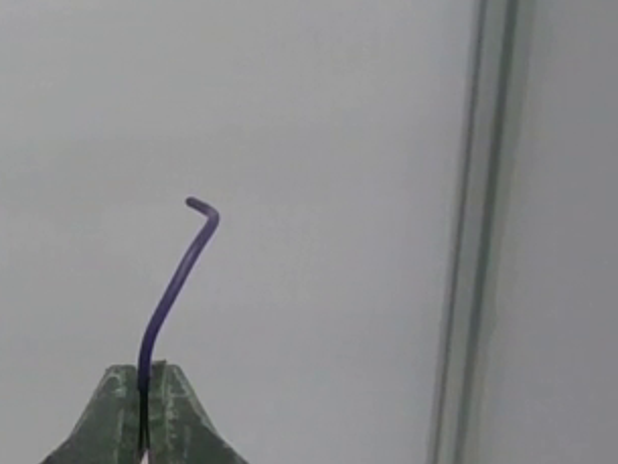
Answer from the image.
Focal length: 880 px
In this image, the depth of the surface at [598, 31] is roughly 59.6 centimeters.
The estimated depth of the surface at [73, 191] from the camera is 64.8 centimeters.
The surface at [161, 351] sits 70.5 centimeters from the camera.
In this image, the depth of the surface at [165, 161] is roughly 66.2 centimeters.
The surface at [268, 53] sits 66.2 centimeters from the camera.
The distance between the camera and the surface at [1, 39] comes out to 60.4 centimeters.
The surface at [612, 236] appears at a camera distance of 59.1 centimeters.
